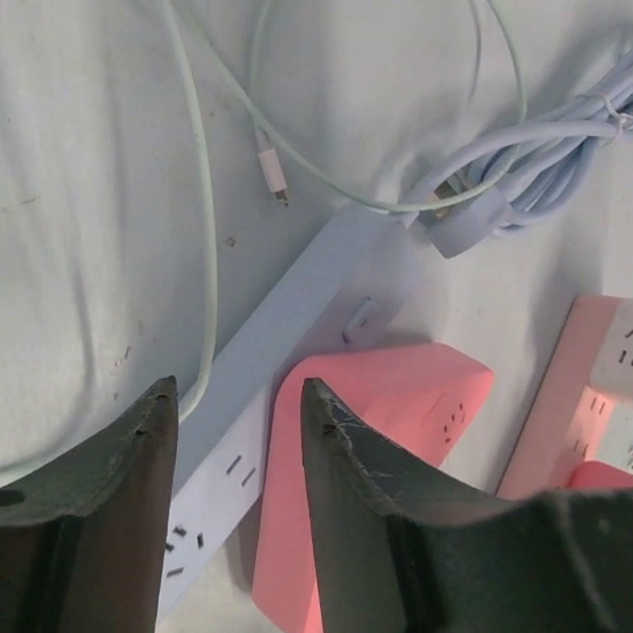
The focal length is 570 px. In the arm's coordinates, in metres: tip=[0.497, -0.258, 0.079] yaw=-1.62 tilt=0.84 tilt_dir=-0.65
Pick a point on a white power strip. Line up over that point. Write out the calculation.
White power strip: pixel (332, 304)
Going straight down, the gripper lands at: (141, 338)
Error right in the picture ≈ 0.061 m
Error up in the picture ≈ 0.011 m
Picture right, in the arm's axes = (cos(yaw), sin(yaw)) = (cos(-1.62), sin(-1.62)) = (-0.049, -0.999)
Picture up, in the arm's axes = (-sin(yaw), cos(yaw)) = (0.999, -0.049)
Move = error right × picture right + error up × picture up = 0.061 × (-0.049, -0.999) + 0.011 × (0.999, -0.049) = (0.008, -0.061) m
New position = tip + move = (0.497, -0.258) + (0.008, -0.061) = (0.505, -0.319) m
Distance to move = √(0.008² + (-0.061)²) = 0.062 m
Lined up before the move (within 0.02 m)? 0.062 ≥ 0.02, so no
